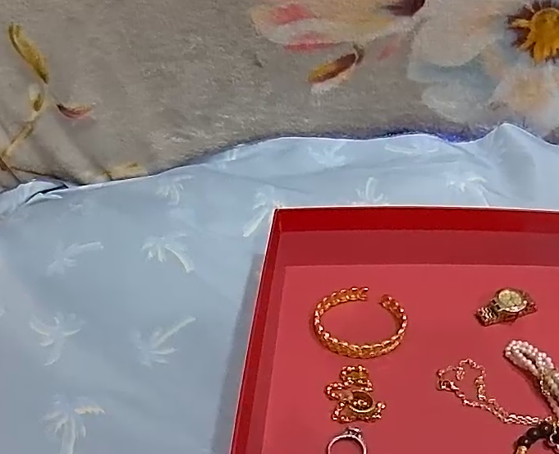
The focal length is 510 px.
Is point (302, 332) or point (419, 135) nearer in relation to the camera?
point (302, 332)

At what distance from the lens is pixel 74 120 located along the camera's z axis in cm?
48.8

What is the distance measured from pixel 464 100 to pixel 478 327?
0.837ft

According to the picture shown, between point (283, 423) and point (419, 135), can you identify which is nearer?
point (283, 423)

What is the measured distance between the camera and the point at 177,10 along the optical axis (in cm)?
41.7

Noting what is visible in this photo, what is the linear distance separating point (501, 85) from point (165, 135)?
33.4 cm

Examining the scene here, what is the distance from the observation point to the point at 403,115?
485 millimetres

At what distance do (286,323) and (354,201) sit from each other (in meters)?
0.131

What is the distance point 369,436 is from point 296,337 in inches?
3.36

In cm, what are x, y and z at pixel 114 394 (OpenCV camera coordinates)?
(-10.1, 9.8, 28.2)

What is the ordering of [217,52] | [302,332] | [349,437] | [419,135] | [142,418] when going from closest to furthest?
1. [349,437]
2. [142,418]
3. [302,332]
4. [217,52]
5. [419,135]

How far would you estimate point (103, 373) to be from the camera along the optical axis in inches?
11.69

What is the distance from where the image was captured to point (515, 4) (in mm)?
386

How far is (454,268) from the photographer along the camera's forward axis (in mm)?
353

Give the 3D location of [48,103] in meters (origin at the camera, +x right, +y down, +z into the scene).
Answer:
(-0.235, -0.137, 0.475)

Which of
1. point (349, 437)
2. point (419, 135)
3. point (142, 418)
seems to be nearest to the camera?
point (349, 437)

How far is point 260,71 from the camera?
0.460 m

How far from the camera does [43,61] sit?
0.443m

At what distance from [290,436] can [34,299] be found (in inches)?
9.11

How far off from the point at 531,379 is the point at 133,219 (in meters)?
0.334

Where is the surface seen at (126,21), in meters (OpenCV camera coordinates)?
(-0.136, -0.192, 0.421)

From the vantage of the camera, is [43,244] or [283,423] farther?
[43,244]

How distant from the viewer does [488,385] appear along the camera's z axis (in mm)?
264
